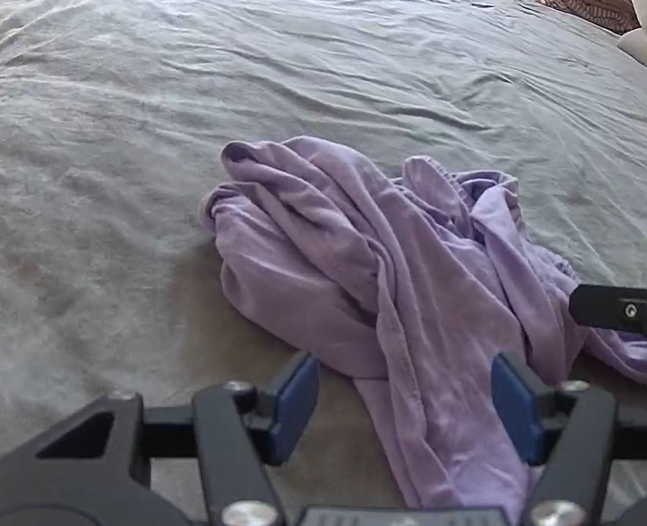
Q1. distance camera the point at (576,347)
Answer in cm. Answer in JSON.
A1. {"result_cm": 22.0}

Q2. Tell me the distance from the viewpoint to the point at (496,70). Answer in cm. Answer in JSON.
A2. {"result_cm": 66.6}

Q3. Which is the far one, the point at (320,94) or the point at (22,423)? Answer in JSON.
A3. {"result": "point at (320,94)"}

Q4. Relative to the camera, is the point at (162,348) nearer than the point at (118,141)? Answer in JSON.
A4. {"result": true}

